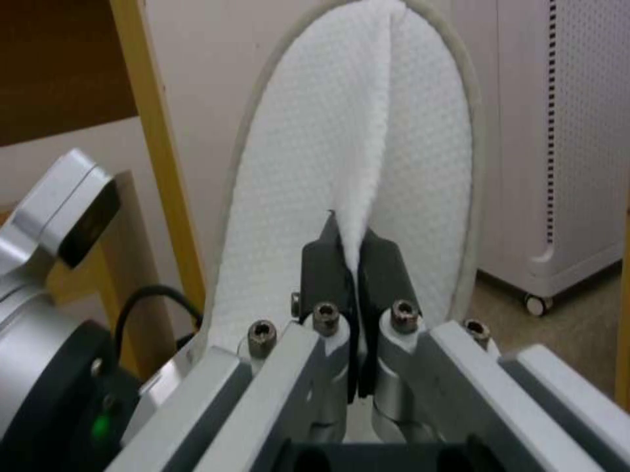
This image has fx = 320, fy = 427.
Question: If you measured straight from pixel 499,149 to pixel 198,82 with a ruler, what would you get? Measure in centimeters.
Answer: 87.2 centimetres.

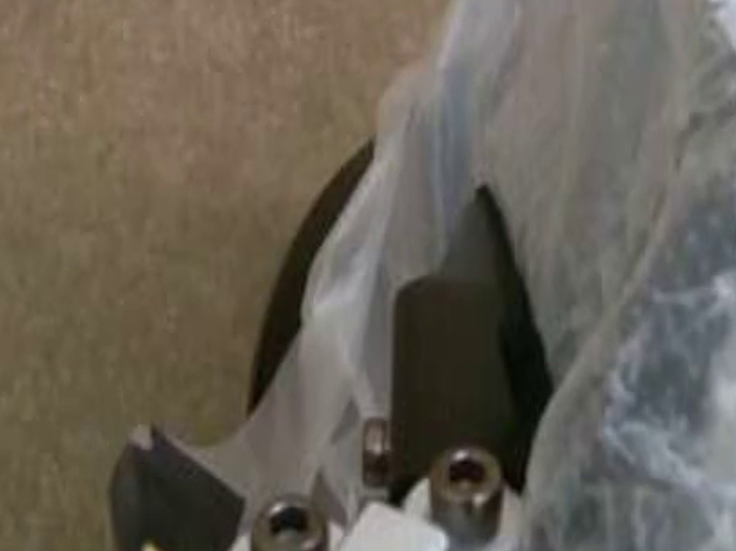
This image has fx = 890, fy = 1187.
Question: If you measured straight from pixel 180,138 to pixel 80,120 with a ruler, what would you get? Measure in centimeters.
Answer: 4.1 centimetres.

